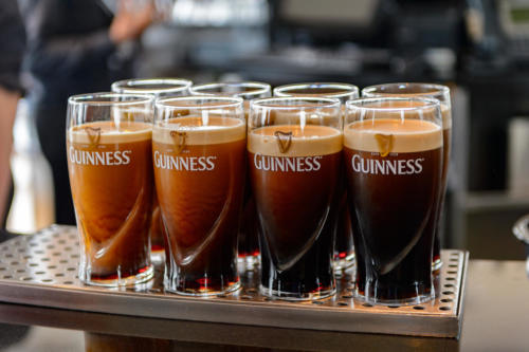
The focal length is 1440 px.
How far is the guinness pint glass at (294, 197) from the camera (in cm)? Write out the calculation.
Edge pixels: (294, 97), (294, 299)
Physical size ≈ 15.9 cm
Apparent size = 299 − 97 = 202 px
Depth = focal length × physical size / apparent size = 1440 × 15.9 / 202 = 113.3 cm
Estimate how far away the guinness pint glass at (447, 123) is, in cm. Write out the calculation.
Edge pixels: (366, 86), (440, 268)
Physical size ≈ 16.4 cm
Apparent size = √((440 − 366)² + (268 − 86)²) = 196 px
Depth = focal length × physical size / apparent size = 1440 × 16.4 / 196 = 120.5 cm
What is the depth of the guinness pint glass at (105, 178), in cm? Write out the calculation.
Edge pixels: (110, 92), (109, 287)
Physical size ≈ 15.9 cm
Apparent size = √((110 − 109)² + (287 − 92)²) = 195 px
Depth = focal length × physical size / apparent size = 1440 × 15.9 / 195 = 117.4 cm
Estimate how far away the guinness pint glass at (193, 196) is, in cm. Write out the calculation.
Edge pixels: (199, 95), (199, 295)
Physical size ≈ 15.9 cm
Apparent size = 295 − 95 = 200 px
Depth = focal length × physical size / apparent size = 1440 × 15.9 / 200 = 114.5 cm
